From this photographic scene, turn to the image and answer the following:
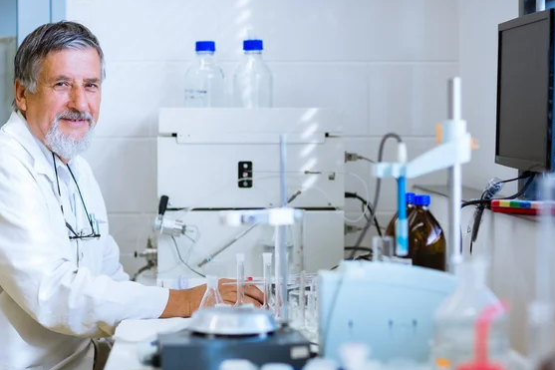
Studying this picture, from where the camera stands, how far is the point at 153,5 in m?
2.74

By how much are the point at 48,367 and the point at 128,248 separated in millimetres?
844

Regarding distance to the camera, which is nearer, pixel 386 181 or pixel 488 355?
pixel 488 355

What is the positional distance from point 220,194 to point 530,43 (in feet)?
3.26

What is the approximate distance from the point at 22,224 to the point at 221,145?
707 mm

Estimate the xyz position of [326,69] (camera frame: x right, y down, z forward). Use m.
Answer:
(0.17, -0.39, 2.78)

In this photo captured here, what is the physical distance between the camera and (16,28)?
8.67ft

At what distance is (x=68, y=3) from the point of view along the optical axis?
2.72 metres

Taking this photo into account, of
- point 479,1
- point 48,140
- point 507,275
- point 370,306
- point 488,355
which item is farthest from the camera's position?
point 479,1

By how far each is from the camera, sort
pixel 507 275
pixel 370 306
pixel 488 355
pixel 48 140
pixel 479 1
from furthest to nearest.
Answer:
pixel 479 1 > pixel 48 140 > pixel 507 275 > pixel 370 306 > pixel 488 355

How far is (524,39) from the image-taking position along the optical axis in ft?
5.76

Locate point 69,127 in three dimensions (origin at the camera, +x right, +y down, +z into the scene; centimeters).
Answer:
(-55, -15, 217)

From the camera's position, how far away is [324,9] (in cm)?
277

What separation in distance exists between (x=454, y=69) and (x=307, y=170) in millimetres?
785

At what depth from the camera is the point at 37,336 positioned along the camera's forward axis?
193 centimetres

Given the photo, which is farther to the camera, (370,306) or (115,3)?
(115,3)

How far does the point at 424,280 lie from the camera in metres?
1.22

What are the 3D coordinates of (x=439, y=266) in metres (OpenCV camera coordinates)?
(0.29, 0.15, 1.48)

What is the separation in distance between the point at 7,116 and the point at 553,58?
181 centimetres

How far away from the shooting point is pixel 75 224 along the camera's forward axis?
6.98ft

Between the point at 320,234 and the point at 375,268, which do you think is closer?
the point at 375,268

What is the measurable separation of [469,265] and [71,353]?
124cm

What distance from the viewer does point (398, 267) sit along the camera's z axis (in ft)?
4.02
